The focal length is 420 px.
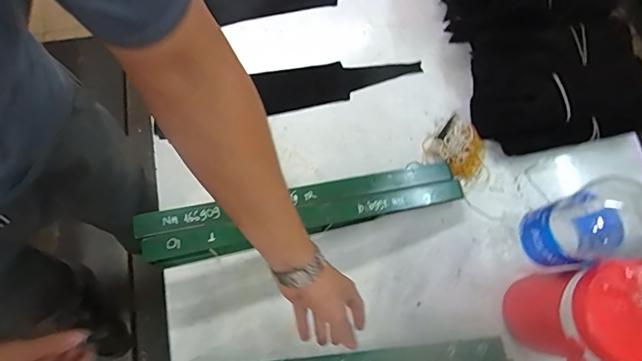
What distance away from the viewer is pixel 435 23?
795 millimetres

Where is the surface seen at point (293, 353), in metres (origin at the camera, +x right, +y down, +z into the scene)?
(-0.042, 0.257, 0.621)

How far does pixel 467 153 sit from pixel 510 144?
0.097 metres

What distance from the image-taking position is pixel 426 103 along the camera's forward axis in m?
0.758

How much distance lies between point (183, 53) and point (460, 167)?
1.737 ft

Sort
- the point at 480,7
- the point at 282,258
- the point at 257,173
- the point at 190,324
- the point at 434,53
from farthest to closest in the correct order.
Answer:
the point at 434,53 > the point at 480,7 > the point at 190,324 > the point at 282,258 > the point at 257,173

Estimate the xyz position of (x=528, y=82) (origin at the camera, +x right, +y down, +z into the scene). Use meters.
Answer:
(0.351, -0.165, 0.707)

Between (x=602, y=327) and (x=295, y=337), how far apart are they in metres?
0.394

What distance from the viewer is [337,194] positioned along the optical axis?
2.072 ft

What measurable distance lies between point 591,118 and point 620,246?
32.1 centimetres

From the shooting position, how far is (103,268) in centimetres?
122.9

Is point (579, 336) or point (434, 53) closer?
point (579, 336)

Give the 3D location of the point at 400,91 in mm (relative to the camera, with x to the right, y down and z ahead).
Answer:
(146, -163, 766)

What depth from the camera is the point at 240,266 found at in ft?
2.192

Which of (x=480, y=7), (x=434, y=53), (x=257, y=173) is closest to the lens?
(x=257, y=173)

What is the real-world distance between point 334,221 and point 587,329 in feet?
1.099

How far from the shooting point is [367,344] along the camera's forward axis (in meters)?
0.627

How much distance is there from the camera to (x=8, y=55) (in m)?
0.274

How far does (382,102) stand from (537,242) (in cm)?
35.4

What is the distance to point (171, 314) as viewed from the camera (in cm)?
64.3

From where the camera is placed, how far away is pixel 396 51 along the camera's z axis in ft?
2.597

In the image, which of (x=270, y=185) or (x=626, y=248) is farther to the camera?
(x=626, y=248)
